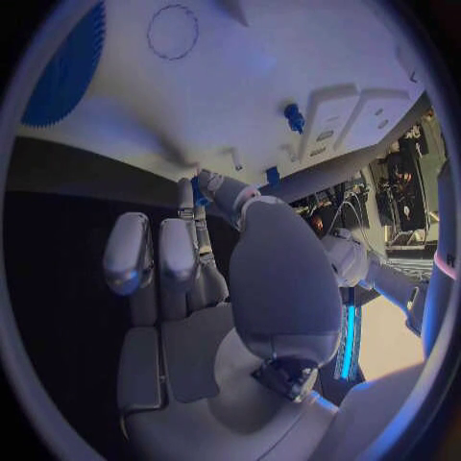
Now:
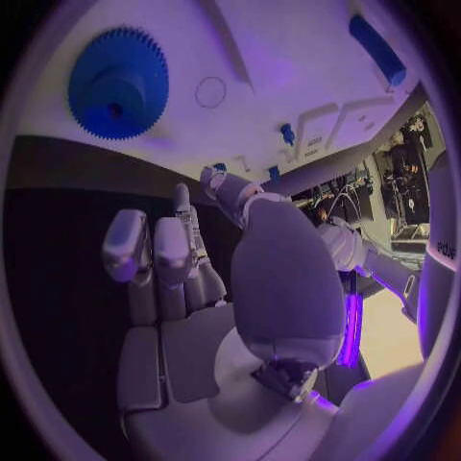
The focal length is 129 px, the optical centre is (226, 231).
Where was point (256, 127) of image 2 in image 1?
[252, 102]
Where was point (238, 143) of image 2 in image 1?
[226, 127]
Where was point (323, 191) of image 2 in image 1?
[319, 198]
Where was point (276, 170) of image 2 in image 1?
[275, 171]
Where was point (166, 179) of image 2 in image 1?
[134, 178]
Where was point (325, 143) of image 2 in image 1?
[335, 139]
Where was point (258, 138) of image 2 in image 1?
[255, 122]
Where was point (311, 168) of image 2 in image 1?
[314, 172]
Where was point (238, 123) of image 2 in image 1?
[224, 92]
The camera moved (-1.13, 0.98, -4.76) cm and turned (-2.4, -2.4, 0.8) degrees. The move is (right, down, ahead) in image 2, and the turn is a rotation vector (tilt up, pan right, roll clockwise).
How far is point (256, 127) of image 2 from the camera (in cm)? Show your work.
Same point in image 1: (252, 102)
Lens distortion: too large to triangulate
Depth ≈ 12.0 cm
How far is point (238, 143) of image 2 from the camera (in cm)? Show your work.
Same point in image 1: (226, 127)
Lens distortion: too large to triangulate
Depth ≈ 14.0 cm
